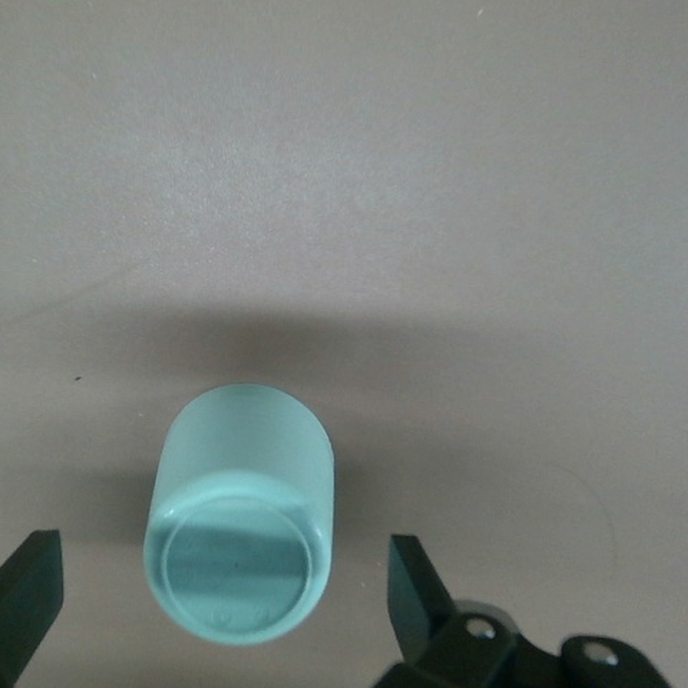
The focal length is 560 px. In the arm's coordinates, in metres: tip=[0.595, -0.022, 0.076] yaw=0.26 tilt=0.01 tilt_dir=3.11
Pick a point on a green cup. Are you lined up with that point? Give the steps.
Green cup: at (242, 538)
Going straight down, the gripper lands at: (230, 548)
Gap right in the picture ≈ 0.004 m
Gap up in the picture ≈ 0.003 m
Picture right, in the arm's axes = (cos(yaw), sin(yaw)) = (cos(0.26), sin(0.26)) = (0.966, 0.257)
Picture up, in the arm's axes = (-sin(yaw), cos(yaw)) = (-0.257, 0.966)
Move = gap right × picture right + gap up × picture up = 0.004 × (0.966, 0.257) + 0.003 × (-0.257, 0.966) = (0.003, 0.004) m
New position = tip + move = (0.595, -0.022) + (0.003, 0.004) = (0.598, -0.018) m
Distance to move = √(0.003² + 0.004²) = 0.005 m
Lined up (within 0.02 m)? 0.005 < 0.02, so yes
